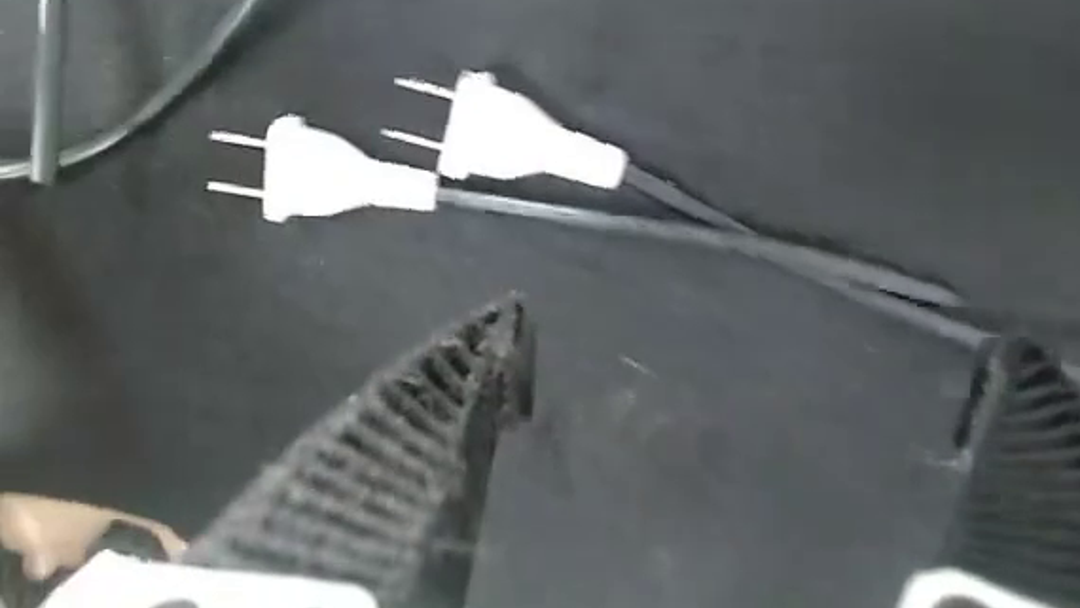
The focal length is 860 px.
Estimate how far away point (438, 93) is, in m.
0.207
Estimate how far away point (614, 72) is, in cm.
20.2
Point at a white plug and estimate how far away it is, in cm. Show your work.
Position in the image: (317, 177)
Edge pixels: (318, 129), (324, 214)
Span in the image = √((324 - 318)² + (214 - 129)²) = 85 px
Real span ≈ 2.2 cm
Depth = focal length · real span / span in the image = 860 · 2.2 / 85 = 22.3 cm
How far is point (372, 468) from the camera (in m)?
0.092
